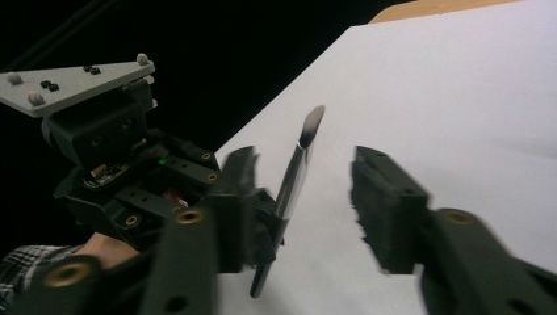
How far is the surface at <88, 181> from me, looking through this camera? (in cm) Just the number.
15.9
How far is the surface at <301, 45> from me, looking through this camera? (in cm) Just the number.
107.0
How far is the surface at <477, 74> from me, looking through this camera? (in cm) Just the number.
29.3
